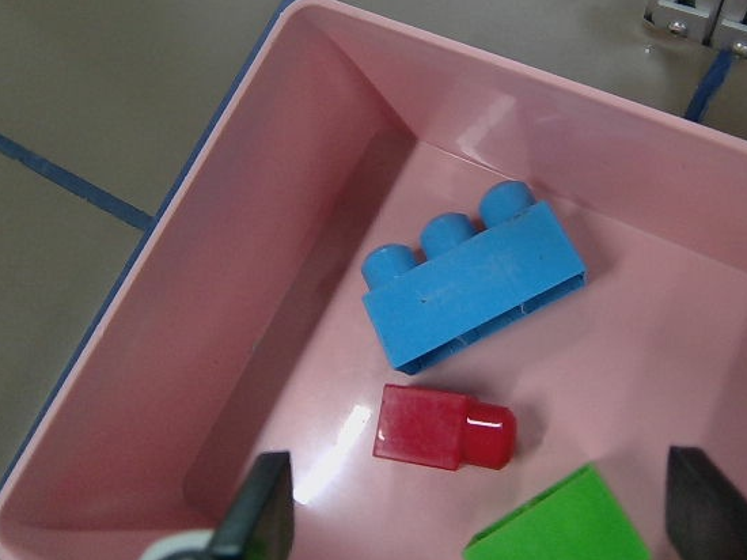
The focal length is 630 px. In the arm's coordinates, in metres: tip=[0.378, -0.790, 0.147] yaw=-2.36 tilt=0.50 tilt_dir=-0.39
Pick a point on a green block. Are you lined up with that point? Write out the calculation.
Green block: at (572, 523)
Going straight down, the gripper lands at: (522, 463)
Gap right in the picture ≈ 0.020 m
Gap up in the picture ≈ -0.023 m
Picture right, in the arm's axes = (cos(yaw), sin(yaw)) = (cos(-2.36), sin(-2.36)) = (-0.710, -0.704)
Picture up, in the arm's axes = (-sin(yaw), cos(yaw)) = (0.704, -0.710)
Move = gap right * picture right + gap up * picture up = 0.020 * (-0.710, -0.704) + (-0.023) * (0.704, -0.710) = (-0.030, 0.002) m
Goal = tip + move = (0.378, -0.790) + (-0.030, 0.002) = (0.348, -0.788) m
Length of the move = sqrt((-0.030)^2 + 0.002^2) = 0.030 m
Lined up (within 0.02 m)? 0.030 >= 0.02, so no
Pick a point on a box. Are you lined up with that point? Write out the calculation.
Box: at (712, 332)
Going straight down, the gripper lands at: (522, 463)
Gap right in the picture ≈ 0.090 m
Gap up in the picture ≈ 0.053 m
Picture right, in the arm's axes = (cos(yaw), sin(yaw)) = (cos(-2.36), sin(-2.36)) = (-0.710, -0.704)
Picture up, in the arm's axes = (-sin(yaw), cos(yaw)) = (0.704, -0.710)
Move = gap right * picture right + gap up * picture up = 0.090 * (-0.710, -0.704) + 0.053 * (0.704, -0.710) = (-0.027, -0.101) m
Goal = tip + move = (0.378, -0.790) + (-0.027, -0.101) = (0.351, -0.891) m
Length of the move = sqrt((-0.027)^2 + (-0.101)^2) = 0.105 m
Lined up (within 0.02 m)? 0.105 >= 0.02, so no
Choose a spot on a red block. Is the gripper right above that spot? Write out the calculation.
Red block: at (428, 427)
Going straight down, the gripper lands at: (522, 463)
Gap right in the picture ≈ -0.037 m
Gap up in the picture ≈ 0.015 m
Picture right, in the arm's axes = (cos(yaw), sin(yaw)) = (cos(-2.36), sin(-2.36)) = (-0.710, -0.704)
Picture up, in the arm's axes = (-sin(yaw), cos(yaw)) = (0.704, -0.710)
Move = gap right * picture right + gap up * picture up = -0.037 * (-0.710, -0.704) + 0.015 * (0.704, -0.710) = (0.037, 0.015) m
Goal = tip + move = (0.378, -0.790) + (0.037, 0.015) = (0.415, -0.775) m
Length of the move = sqrt(0.037^2 + 0.015^2) = 0.040 m
Lined up (within 0.02 m)? 0.040 >= 0.02, so no
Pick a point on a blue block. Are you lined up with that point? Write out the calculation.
Blue block: at (478, 282)
Going straight down, the gripper lands at: (522, 463)
Gap right in the picture ≈ -0.011 m
Gap up in the picture ≈ 0.076 m
Picture right, in the arm's axes = (cos(yaw), sin(yaw)) = (cos(-2.36), sin(-2.36)) = (-0.710, -0.704)
Picture up, in the arm's axes = (-sin(yaw), cos(yaw)) = (0.704, -0.710)
Move = gap right * picture right + gap up * picture up = -0.011 * (-0.710, -0.704) + 0.076 * (0.704, -0.710) = (0.061, -0.046) m
Goal = tip + move = (0.378, -0.790) + (0.061, -0.046) = (0.439, -0.836) m
Length of the move = sqrt(0.061^2 + (-0.046)^2) = 0.076 m
Lined up (within 0.02 m)? 0.076 >= 0.02, so no
